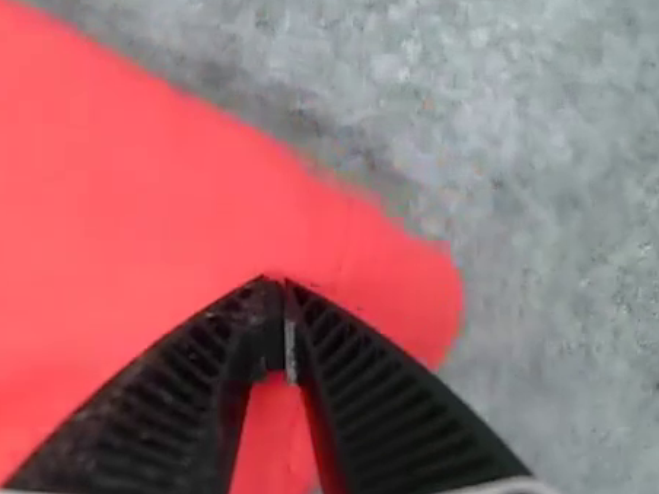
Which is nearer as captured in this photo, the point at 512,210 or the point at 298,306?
the point at 298,306

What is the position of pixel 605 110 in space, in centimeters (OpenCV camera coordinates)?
(6.7, -3.3, 15.9)

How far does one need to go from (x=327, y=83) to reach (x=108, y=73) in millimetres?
47

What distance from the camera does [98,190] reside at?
0.14m

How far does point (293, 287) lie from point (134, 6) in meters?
0.07

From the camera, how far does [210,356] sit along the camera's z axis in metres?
0.11

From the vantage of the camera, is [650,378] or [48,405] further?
[650,378]

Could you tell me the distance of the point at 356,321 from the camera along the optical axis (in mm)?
120

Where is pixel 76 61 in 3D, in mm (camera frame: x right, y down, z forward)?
(-50, -37, 130)

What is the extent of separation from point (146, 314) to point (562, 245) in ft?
0.33

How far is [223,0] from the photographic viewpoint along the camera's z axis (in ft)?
0.46

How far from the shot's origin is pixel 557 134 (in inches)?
6.25

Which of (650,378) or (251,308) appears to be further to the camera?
(650,378)

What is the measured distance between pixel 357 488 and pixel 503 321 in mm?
95

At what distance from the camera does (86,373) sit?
143 millimetres

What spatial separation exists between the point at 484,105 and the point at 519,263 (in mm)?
41

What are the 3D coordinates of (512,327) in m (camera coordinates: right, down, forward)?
(0.047, 0.020, 0.171)

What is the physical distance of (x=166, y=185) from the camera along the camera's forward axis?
0.14m

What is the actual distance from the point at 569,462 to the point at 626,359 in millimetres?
33

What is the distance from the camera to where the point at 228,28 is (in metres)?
0.14

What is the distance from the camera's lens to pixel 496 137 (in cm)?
15.7
